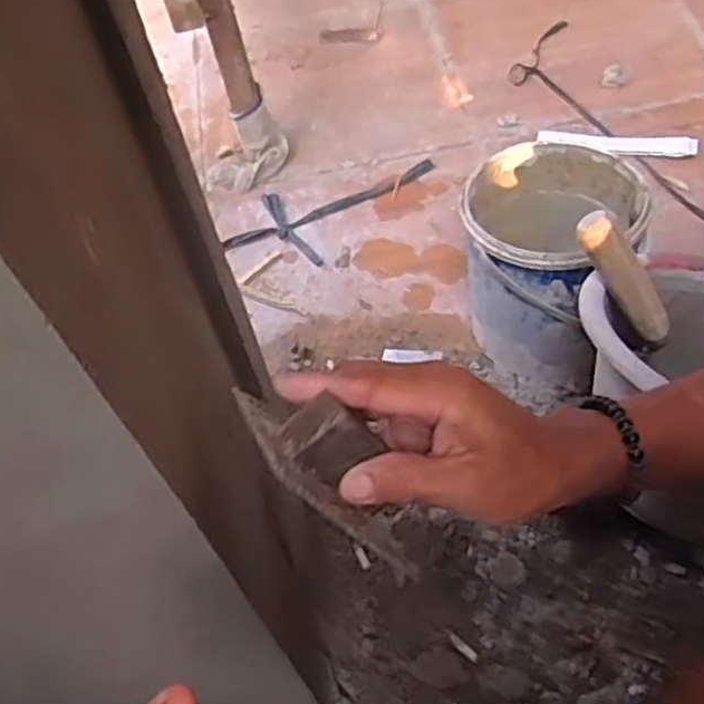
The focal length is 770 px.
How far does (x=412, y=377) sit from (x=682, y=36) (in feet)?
3.30

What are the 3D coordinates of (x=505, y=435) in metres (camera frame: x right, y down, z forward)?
(0.071, 0.038, 0.351)

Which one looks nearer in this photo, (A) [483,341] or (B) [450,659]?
(B) [450,659]

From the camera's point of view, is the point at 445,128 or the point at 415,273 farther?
the point at 445,128

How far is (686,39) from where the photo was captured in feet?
3.59

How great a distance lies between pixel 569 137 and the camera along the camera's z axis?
1.02 metres

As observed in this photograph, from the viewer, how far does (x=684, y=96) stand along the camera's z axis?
41.18 inches

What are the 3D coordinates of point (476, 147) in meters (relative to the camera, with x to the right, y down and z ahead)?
(0.174, -0.284, 1.046)

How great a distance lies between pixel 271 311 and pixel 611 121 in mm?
546

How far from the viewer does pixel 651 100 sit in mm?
1049

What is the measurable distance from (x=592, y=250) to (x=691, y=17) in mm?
766

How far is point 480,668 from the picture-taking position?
2.018 ft

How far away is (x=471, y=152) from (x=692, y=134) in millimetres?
298

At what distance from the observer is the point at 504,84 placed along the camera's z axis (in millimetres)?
1108

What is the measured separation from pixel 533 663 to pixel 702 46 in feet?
3.03

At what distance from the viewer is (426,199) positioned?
1.01 m

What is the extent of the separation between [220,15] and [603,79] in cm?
54.6

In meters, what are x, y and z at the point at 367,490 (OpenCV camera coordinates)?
(0.007, 0.063, 0.350)

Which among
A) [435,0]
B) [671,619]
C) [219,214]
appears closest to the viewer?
[671,619]

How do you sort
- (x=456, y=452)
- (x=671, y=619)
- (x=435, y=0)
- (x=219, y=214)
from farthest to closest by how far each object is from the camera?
(x=435, y=0), (x=219, y=214), (x=671, y=619), (x=456, y=452)

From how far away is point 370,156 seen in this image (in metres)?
1.06

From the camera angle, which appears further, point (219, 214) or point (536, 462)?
point (219, 214)

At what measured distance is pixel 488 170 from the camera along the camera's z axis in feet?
2.59
